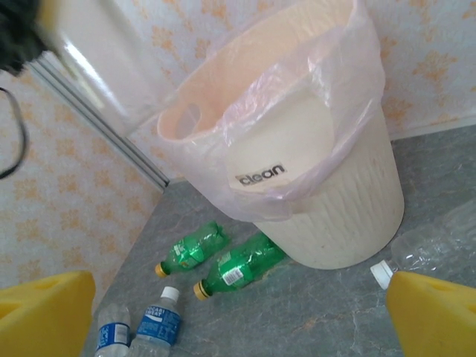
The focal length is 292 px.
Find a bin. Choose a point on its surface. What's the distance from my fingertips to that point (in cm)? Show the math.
Where the fingertips would meet: at (242, 285), depth ≈ 9.3 cm
Bin: at (350, 216), depth ≈ 34.6 cm
Ahead = object depth - fingertip depth = 34.6 - 9.3 = 25.3 cm
Right of the fingertips ≈ 13.0 cm
Down from the fingertips ≈ 1.3 cm
Straight-line distance = √(ahead² + right² + down²) = √(25.3² + 13.0² + 1.3²) = 28.5 cm
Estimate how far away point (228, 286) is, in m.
0.481
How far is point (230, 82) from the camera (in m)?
0.469
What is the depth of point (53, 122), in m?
0.744
